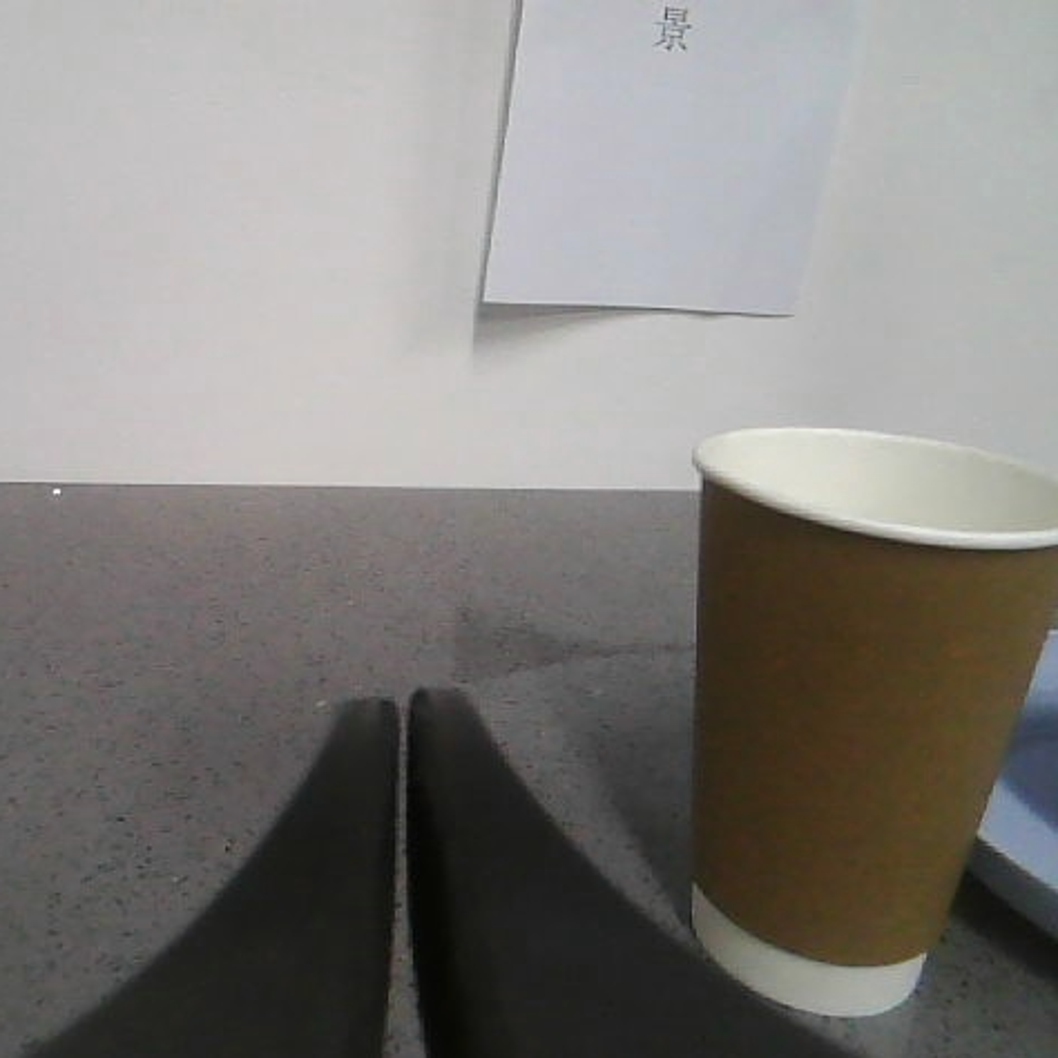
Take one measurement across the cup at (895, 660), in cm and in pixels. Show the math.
Actual size ≈ 14.6 cm
Edge pixels: (894, 1005), (897, 436)
Size in pixels = √((897 − 894)² + (1005 − 436)²) = 569 px
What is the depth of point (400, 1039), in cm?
25.0
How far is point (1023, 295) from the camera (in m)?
0.686
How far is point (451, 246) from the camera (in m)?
0.642
